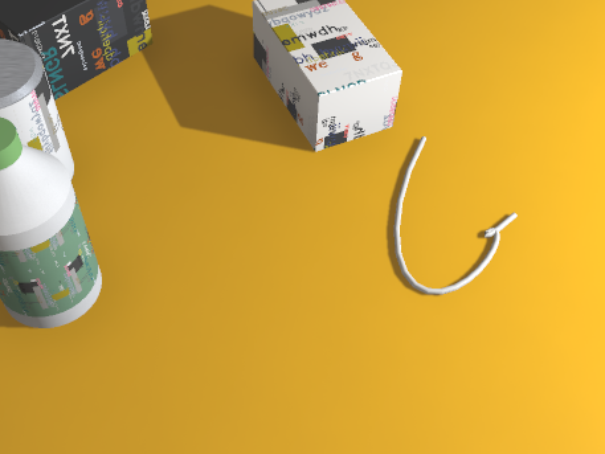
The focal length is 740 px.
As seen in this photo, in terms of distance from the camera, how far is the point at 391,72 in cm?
58.7

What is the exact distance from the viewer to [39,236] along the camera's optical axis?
43.6 cm

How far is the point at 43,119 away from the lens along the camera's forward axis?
521 mm

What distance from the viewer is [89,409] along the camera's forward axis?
0.472 metres

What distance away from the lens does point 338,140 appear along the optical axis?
0.619 m

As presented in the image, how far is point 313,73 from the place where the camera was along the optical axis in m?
0.584

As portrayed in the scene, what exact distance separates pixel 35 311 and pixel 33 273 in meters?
0.044

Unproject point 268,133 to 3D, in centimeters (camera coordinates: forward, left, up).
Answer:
(63.0, 2.9, 7.9)

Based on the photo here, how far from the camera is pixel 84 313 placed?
515 millimetres

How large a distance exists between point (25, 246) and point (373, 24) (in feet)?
1.392

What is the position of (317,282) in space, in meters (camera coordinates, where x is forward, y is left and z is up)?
(0.538, -0.011, -0.040)

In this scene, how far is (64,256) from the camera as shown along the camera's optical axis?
0.463m

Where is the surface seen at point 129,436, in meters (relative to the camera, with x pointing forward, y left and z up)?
(0.462, 0.109, -0.131)

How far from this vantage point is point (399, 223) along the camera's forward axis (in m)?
0.569
